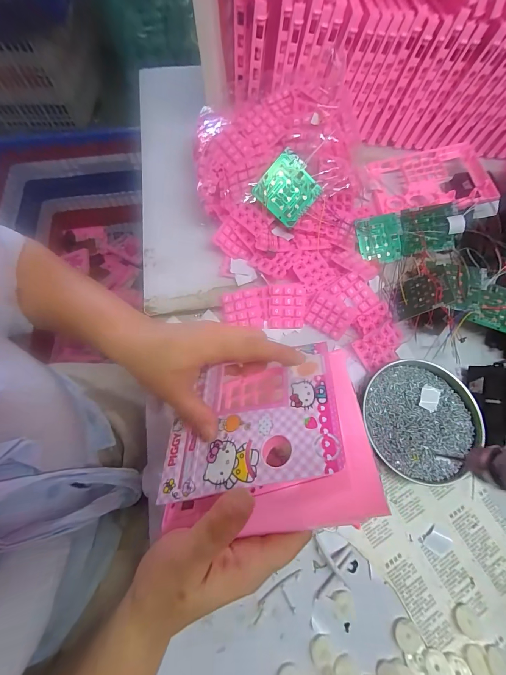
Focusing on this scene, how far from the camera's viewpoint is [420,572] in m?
0.31

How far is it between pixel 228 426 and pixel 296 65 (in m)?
0.51

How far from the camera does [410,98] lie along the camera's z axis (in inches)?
16.57

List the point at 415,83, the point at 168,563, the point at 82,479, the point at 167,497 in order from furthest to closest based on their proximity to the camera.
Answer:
the point at 415,83
the point at 82,479
the point at 167,497
the point at 168,563

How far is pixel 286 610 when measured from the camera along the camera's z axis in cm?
29.4

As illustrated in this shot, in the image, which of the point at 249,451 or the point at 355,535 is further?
the point at 355,535

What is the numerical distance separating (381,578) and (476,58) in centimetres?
65.2

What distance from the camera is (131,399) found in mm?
426

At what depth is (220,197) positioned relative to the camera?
0.40 meters

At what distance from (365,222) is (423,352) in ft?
0.67

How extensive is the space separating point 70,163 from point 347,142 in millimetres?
987

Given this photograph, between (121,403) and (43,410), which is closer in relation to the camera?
(43,410)

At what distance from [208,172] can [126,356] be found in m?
0.28

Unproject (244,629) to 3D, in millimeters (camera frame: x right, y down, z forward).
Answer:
(-8, 275, 291)

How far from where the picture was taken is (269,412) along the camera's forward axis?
0.734 feet

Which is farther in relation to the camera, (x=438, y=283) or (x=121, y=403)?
(x=121, y=403)

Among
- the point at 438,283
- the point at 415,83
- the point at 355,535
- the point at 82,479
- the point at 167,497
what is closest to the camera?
the point at 167,497

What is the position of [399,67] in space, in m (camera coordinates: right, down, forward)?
(0.213, -0.394, 0.392)

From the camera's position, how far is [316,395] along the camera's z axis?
0.724 ft

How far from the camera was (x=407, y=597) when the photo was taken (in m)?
0.30

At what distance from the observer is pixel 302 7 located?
35.0cm

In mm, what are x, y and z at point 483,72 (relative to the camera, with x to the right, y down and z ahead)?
(322, -372, 374)

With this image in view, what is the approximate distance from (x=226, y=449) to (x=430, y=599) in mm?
278
